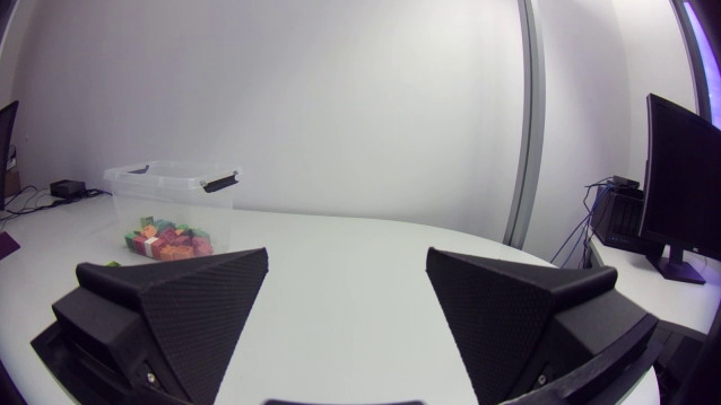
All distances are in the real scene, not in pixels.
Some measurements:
What is the Euclidean distance between the spot at (419, 172) and the spot at (331, 94)? approximately 37.4 centimeters
Distance from camera to the spot at (419, 172): does it exceed 36 centimeters? yes
camera to the spot at (400, 254) distance pls approximately 57.0 centimeters
Judging from the image, how far is the spot at (241, 367) from the spot at (400, 254)? approximately 41.7 centimeters
How much more remote from the camera is the spot at (331, 94) than the spot at (145, 200)? approximately 38.6 centimeters
